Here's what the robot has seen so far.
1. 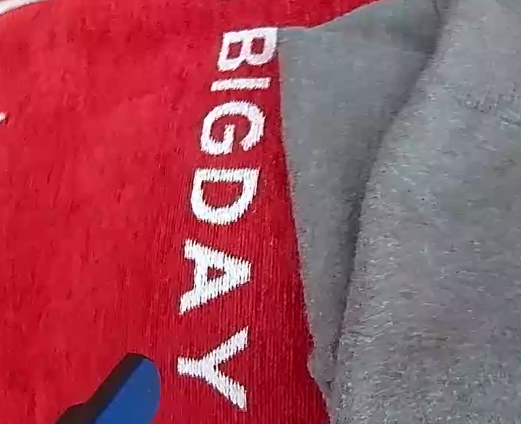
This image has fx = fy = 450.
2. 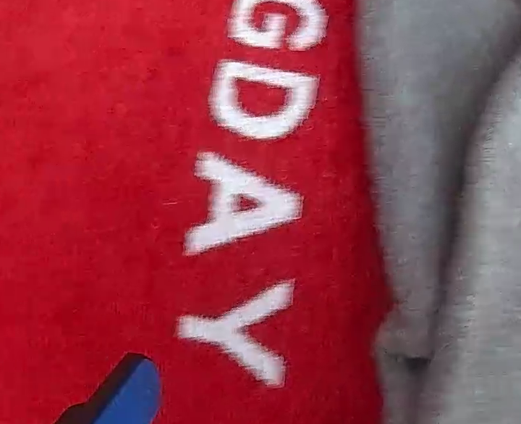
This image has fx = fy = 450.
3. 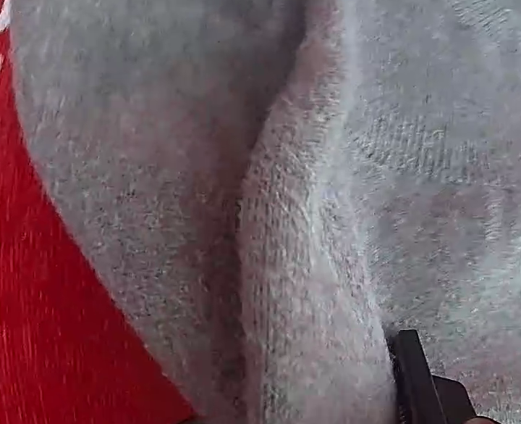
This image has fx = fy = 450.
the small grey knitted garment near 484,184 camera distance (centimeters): 13.6
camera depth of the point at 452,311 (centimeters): 12.4
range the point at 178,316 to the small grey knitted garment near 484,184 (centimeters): 10.4
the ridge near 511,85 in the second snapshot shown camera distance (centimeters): 14.2
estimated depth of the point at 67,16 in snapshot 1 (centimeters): 28.8
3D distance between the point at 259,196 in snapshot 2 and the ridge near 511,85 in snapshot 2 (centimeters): 10.0
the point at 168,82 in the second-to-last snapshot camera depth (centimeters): 14.4
